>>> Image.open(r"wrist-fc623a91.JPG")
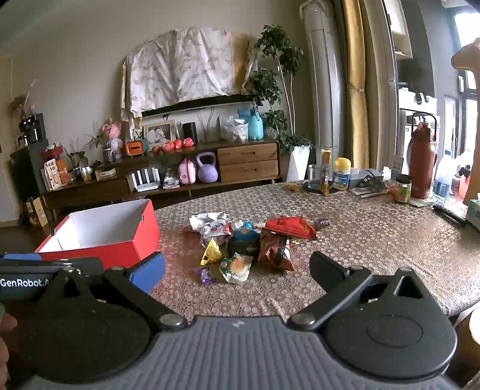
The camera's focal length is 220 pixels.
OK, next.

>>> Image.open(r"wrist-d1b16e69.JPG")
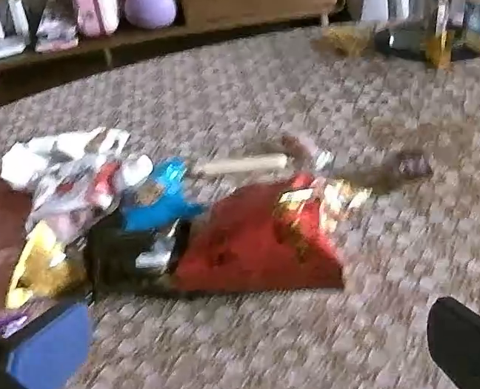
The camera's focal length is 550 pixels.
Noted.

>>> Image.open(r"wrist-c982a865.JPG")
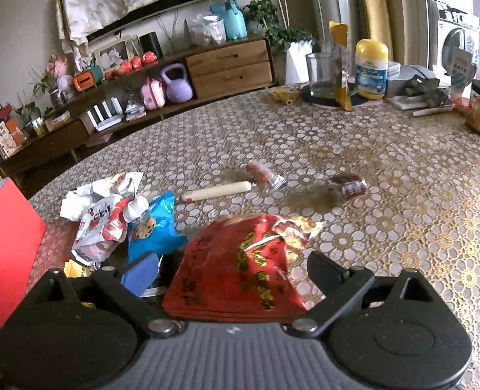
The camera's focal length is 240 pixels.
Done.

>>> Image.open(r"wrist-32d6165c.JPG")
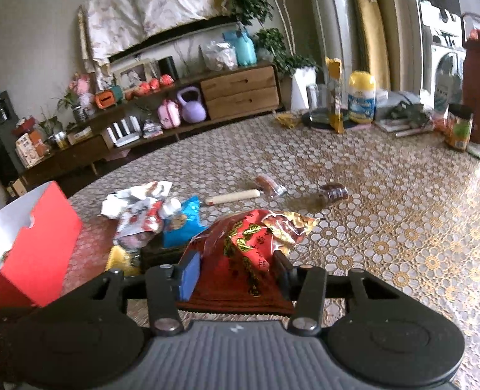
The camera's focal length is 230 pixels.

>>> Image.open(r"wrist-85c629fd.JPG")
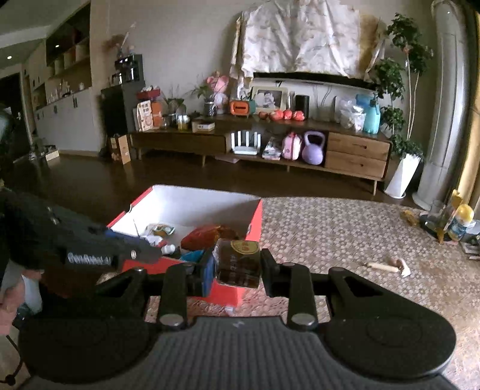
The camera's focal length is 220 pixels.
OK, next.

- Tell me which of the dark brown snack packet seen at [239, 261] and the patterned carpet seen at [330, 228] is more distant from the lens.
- the patterned carpet
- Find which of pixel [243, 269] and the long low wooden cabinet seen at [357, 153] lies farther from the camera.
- the long low wooden cabinet seen at [357, 153]
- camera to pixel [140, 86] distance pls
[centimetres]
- 218.7 centimetres
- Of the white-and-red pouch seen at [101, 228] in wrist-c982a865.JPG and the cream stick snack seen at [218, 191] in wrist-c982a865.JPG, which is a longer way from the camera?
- the cream stick snack
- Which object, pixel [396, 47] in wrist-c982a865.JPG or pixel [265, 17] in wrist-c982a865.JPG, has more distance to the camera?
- pixel [265, 17] in wrist-c982a865.JPG
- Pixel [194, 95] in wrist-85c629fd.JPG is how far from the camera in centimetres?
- 213.5 centimetres
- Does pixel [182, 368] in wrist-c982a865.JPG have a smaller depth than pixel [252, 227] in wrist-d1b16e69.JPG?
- yes
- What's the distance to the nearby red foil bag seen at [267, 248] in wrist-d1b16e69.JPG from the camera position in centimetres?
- 33.1 centimetres
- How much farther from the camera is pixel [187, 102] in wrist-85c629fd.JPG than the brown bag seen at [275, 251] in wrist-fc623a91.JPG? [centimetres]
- 179.2 centimetres
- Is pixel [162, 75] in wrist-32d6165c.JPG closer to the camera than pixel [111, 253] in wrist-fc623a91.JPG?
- no
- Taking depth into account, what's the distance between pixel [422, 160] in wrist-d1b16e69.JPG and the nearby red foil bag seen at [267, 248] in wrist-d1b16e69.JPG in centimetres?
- 15.9 centimetres
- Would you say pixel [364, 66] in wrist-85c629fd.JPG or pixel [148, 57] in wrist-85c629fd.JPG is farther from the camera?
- pixel [148, 57] in wrist-85c629fd.JPG
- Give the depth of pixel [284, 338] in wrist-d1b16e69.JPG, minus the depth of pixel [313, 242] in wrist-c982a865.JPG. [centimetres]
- 11.6 centimetres
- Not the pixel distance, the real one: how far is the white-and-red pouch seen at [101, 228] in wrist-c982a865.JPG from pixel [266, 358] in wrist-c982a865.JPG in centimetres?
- 23.8 centimetres
